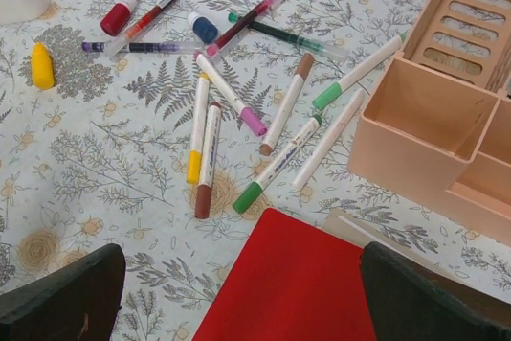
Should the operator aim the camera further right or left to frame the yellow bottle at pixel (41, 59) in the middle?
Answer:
left
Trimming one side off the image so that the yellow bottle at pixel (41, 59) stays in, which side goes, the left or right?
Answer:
right
